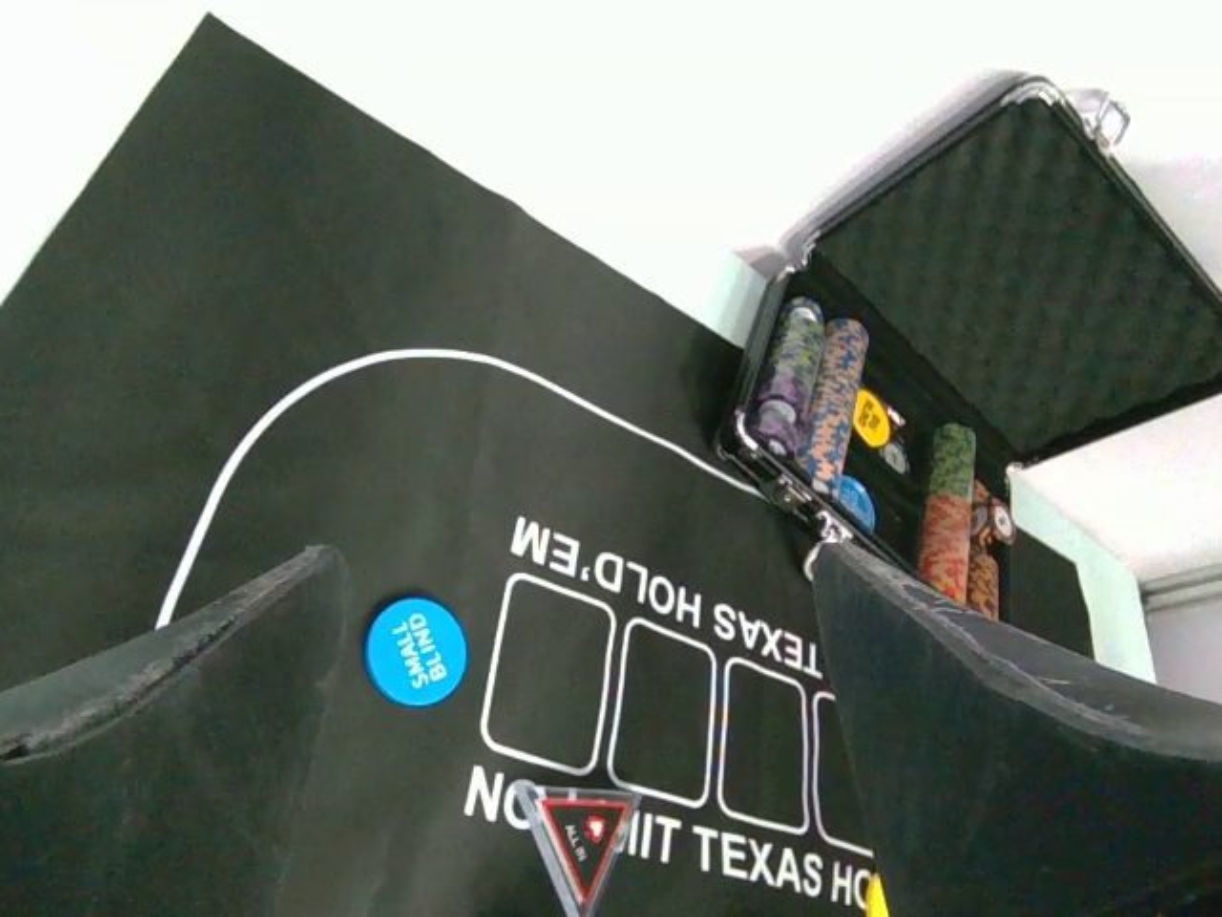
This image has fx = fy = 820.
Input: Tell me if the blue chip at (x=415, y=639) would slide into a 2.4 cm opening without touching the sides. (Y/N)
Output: N
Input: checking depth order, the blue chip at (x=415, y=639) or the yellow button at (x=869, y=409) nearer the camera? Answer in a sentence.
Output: The blue chip at (x=415, y=639) and the yellow button at (x=869, y=409) differ in depth, and the closer of them is the blue chip.
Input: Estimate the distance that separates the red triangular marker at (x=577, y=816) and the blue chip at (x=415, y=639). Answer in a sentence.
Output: Taking depth into account, the red triangular marker at (x=577, y=816) and the blue chip at (x=415, y=639) are 11.8 cm apart.
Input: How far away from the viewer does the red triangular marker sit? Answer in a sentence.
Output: In this image, the depth of the red triangular marker is roughly 40.0 cm.
